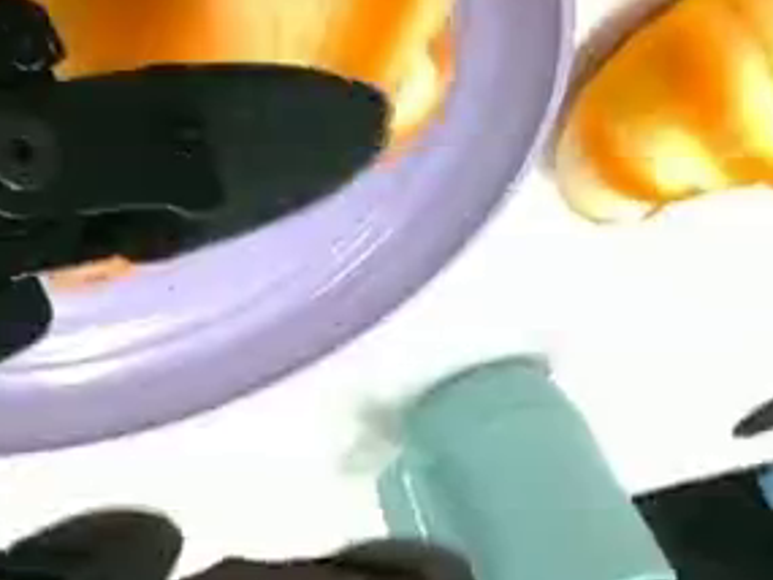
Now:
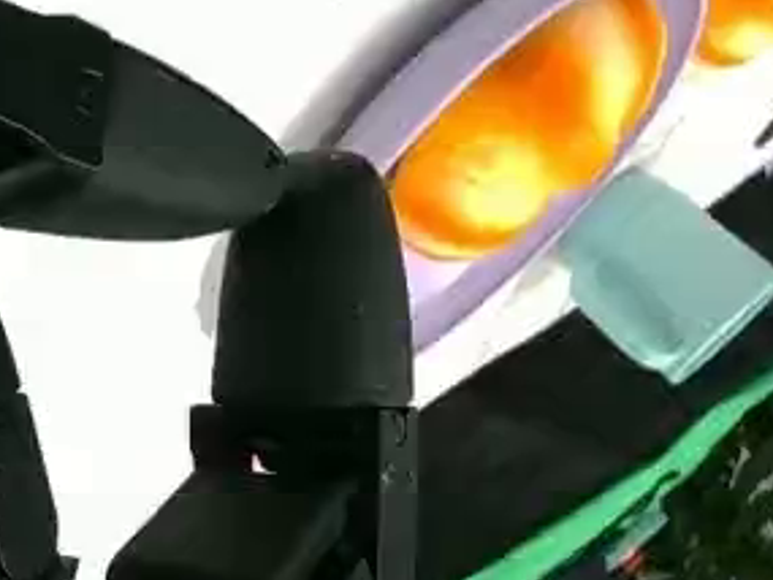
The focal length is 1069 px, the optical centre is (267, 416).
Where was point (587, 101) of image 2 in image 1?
out of view
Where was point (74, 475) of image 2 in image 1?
out of view
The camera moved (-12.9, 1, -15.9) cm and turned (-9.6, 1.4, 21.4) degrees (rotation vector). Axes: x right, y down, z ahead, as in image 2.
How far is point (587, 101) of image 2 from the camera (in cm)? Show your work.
Match in image 1: out of view, so can't triangulate
Depth ≈ 29.7 cm
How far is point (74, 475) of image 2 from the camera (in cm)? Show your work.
Match in image 1: out of view, so can't triangulate
Depth ≈ 38.0 cm
